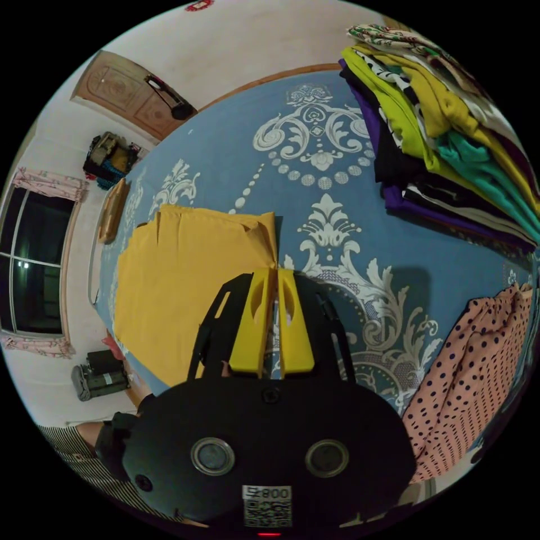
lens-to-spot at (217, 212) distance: 30.7 centimeters
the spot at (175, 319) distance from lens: 33.8 centimeters
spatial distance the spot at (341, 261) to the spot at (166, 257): 41.7 centimeters
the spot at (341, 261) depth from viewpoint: 21.7 centimeters
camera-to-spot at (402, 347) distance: 16.6 centimeters
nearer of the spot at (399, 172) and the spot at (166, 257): the spot at (399, 172)
